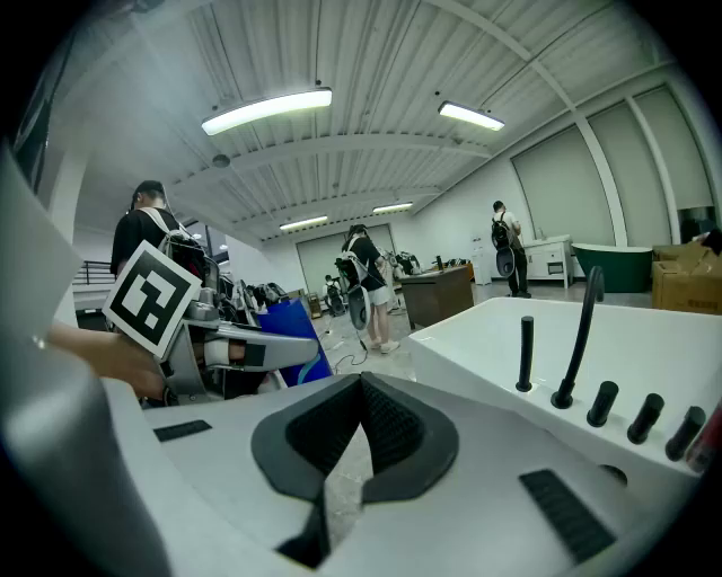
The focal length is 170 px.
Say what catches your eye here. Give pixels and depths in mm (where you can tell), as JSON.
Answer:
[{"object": "bathtub", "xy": [495, 338]}, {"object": "blue bottle", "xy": [288, 327], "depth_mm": 172}]

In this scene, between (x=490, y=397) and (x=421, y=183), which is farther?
(x=421, y=183)

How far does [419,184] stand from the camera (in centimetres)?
390.8

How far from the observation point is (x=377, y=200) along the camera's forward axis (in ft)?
13.111

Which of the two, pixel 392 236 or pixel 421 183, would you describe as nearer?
pixel 421 183

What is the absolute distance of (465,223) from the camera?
12.825 feet

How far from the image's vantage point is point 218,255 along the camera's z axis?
494.0cm

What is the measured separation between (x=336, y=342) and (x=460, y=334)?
203.6 cm

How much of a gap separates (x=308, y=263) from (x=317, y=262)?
28.3 centimetres

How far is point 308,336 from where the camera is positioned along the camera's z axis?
18.1 centimetres

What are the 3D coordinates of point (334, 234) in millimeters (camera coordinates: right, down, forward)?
(-858, -1690, 5152)

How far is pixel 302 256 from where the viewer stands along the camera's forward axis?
5.063m

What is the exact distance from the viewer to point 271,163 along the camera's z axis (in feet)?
6.501

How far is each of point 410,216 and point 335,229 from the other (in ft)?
8.039

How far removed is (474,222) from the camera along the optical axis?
3636mm

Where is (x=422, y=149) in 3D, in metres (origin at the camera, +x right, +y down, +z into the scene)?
(1.086, -2.511, 2.460)

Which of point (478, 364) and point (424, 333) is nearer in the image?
point (478, 364)

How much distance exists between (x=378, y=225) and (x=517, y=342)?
5200 mm
